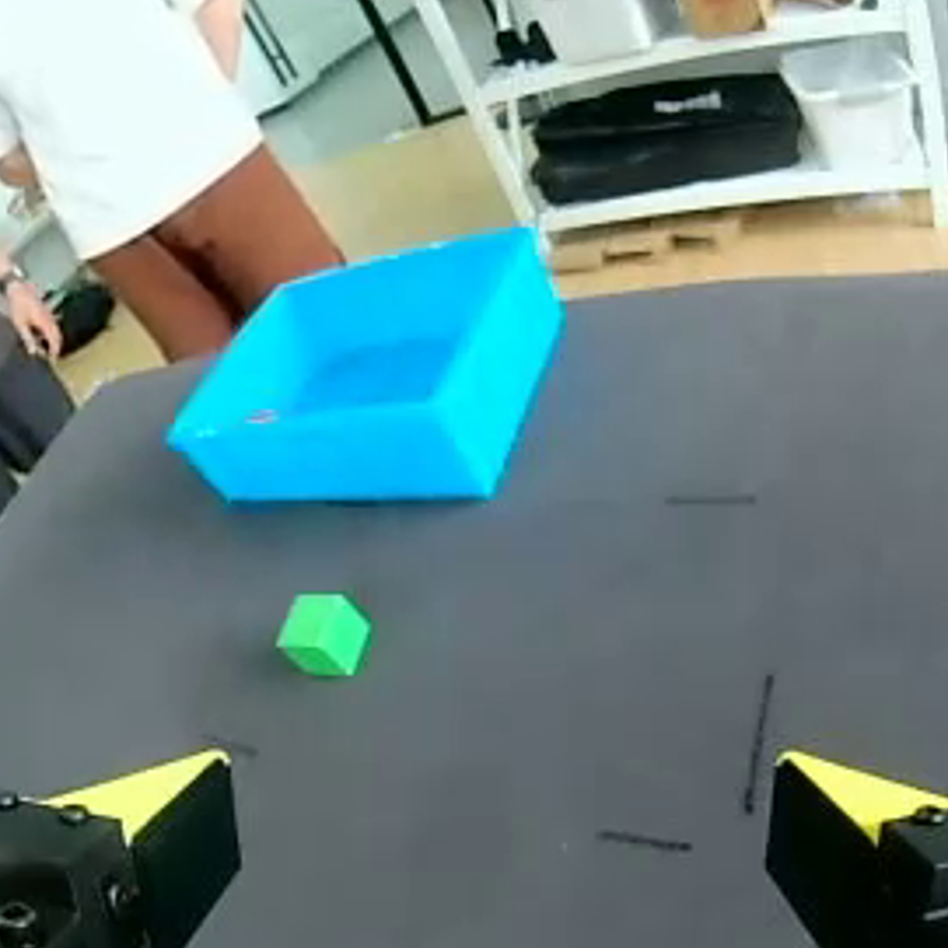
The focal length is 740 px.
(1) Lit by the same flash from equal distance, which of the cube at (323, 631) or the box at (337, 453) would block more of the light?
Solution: the box
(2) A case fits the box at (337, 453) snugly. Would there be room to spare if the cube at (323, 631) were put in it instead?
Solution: yes
